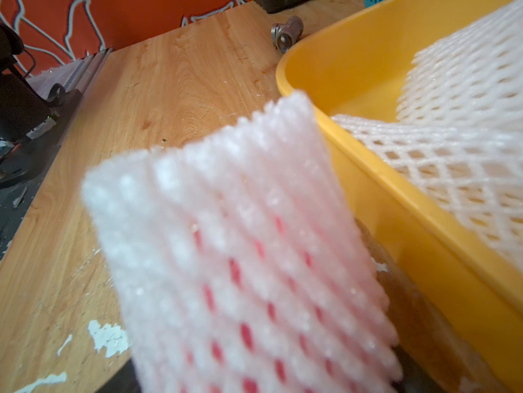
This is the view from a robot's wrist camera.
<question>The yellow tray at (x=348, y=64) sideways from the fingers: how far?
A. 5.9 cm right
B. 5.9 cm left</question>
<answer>A</answer>
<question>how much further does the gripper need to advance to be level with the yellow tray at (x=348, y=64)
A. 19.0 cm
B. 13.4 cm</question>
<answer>B</answer>
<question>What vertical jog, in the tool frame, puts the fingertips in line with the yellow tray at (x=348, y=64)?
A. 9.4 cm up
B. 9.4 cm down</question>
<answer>A</answer>
